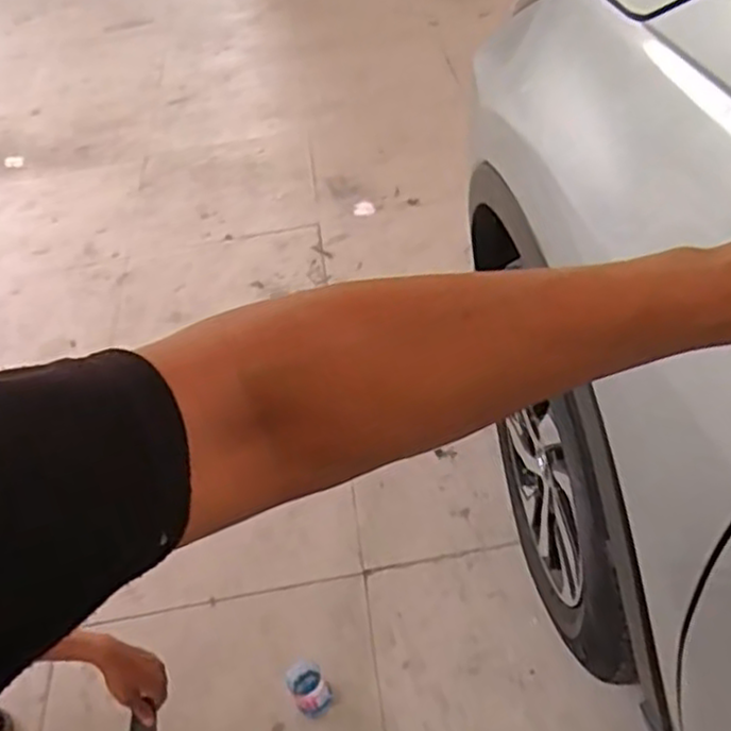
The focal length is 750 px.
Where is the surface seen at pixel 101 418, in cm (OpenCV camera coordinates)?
(-8.6, 1.7, 24.9)

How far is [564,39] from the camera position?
3.301 feet

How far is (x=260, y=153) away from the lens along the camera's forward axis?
2521 millimetres

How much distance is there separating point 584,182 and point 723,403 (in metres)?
0.598

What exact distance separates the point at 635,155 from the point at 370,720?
1.004m

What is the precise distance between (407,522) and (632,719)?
1.675 ft

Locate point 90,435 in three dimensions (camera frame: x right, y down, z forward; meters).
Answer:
(-0.088, 0.022, 0.245)

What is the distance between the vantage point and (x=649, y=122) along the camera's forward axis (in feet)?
3.575

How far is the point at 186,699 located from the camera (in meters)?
1.305

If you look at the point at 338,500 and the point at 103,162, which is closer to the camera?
the point at 338,500

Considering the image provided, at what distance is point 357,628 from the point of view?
53.85 inches

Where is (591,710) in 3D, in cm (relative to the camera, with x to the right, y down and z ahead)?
(36.5, 55.7, 122.0)

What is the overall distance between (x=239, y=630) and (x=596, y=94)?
1088mm

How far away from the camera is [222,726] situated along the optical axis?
50.40 inches

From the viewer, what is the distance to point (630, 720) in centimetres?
119.0

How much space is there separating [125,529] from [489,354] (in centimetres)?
15.4

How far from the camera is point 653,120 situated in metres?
1.085

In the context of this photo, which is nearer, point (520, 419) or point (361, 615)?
point (520, 419)

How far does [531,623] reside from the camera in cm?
132.7

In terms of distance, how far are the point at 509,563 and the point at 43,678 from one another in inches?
33.92

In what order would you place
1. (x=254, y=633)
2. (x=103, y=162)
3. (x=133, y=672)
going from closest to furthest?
(x=133, y=672)
(x=254, y=633)
(x=103, y=162)

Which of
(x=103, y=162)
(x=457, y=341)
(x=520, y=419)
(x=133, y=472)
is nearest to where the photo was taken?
(x=133, y=472)

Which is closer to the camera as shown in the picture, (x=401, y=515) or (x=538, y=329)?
(x=538, y=329)
